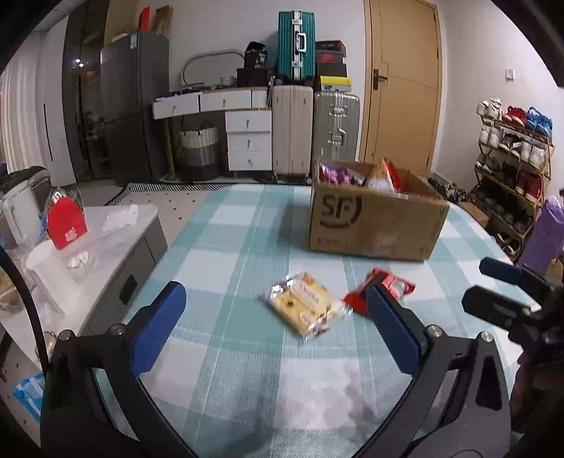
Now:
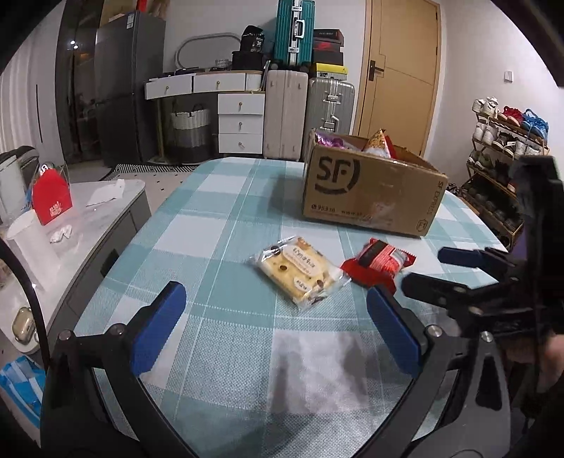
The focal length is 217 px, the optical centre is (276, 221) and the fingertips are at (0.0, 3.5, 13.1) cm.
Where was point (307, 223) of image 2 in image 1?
[314, 254]
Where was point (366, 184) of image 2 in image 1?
[368, 217]
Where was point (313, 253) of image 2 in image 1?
[318, 288]
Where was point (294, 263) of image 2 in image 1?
[300, 299]
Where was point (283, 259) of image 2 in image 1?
[290, 295]
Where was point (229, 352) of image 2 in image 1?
[243, 378]
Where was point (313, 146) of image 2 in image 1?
[317, 180]
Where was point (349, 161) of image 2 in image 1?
[351, 198]
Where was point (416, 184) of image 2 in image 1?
[417, 214]
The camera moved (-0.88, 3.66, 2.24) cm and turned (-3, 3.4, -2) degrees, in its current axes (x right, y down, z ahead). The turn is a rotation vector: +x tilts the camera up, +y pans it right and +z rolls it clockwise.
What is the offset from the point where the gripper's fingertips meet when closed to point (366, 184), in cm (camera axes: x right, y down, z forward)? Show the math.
Same point in image 1: (368, 217)
Lens distortion: too large to triangulate
Depth ≈ 29.0 cm
Right of the camera ≈ 13.0 cm
Down from the camera ≈ -5.4 cm
From the fingertips = (right, down, depth) - fingertips = (13.0, -5.4, 29.0) - (0.0, 3.5, 13.1) = (13.0, -8.9, 15.9) cm
Between the fingers? no
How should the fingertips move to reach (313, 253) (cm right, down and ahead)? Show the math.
Same point in image 1: (318, 288)
Lens distortion: too large to triangulate
Depth ≈ 25.7 cm
Right of the camera = (x - centre x) * depth / focal length = (313 - 276) * 25.7 / 217 = 4.4 cm
Down from the camera = (y - centre y) * depth / focal length = (253 - 221) * 25.7 / 217 = 3.8 cm
From the fingertips = (right, down, depth) - fingertips = (4.4, 3.8, 25.7) - (0.0, 3.5, 13.1) = (4.4, 0.3, 12.6) cm
Between the fingers? no
